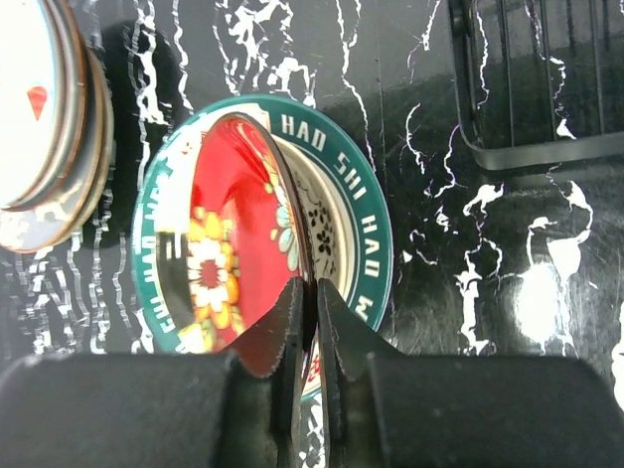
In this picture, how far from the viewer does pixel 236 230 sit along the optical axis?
22.1cm

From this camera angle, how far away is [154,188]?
11.37 inches

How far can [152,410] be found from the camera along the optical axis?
0.03 m

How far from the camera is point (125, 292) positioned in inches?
13.16

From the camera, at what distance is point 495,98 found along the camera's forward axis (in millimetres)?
205

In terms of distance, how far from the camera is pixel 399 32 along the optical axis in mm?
227

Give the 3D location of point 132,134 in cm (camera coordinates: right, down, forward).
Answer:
(-15.2, -8.4, 32.9)

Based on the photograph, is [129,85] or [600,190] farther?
[129,85]

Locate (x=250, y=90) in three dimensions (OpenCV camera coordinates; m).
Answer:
(-0.043, -0.101, 0.275)

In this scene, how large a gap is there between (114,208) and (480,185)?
0.29m

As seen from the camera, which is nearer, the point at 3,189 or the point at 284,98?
the point at 284,98

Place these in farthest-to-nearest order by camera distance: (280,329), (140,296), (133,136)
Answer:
(133,136), (140,296), (280,329)

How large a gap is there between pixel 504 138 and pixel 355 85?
93 millimetres

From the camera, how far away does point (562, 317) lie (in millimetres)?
192

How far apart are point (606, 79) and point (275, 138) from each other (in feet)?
0.57

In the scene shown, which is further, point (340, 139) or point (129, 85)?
point (129, 85)

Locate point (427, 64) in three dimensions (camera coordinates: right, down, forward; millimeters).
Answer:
(66, -97, 220)

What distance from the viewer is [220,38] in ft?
0.94

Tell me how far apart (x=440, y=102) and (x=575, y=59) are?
6.5 centimetres

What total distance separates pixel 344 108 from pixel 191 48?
14.2cm

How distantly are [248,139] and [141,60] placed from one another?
0.688 ft

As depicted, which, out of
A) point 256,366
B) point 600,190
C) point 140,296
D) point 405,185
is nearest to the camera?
point 256,366

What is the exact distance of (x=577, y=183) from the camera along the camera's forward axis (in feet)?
0.62
